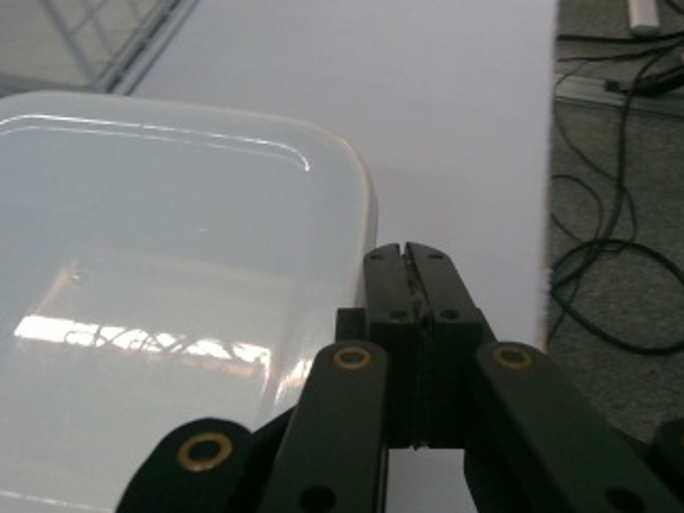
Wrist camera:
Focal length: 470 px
which is nearer, the spot at pixel (x=24, y=432) or the spot at pixel (x=159, y=343)
=> The spot at pixel (x=24, y=432).
Which is farther away in this picture, the spot at pixel (x=588, y=103) or the spot at pixel (x=5, y=464)?
=> The spot at pixel (x=588, y=103).
Which lies at a shorter distance from the camera: the spot at pixel (x=20, y=75) or the spot at pixel (x=95, y=411)?
=> The spot at pixel (x=95, y=411).
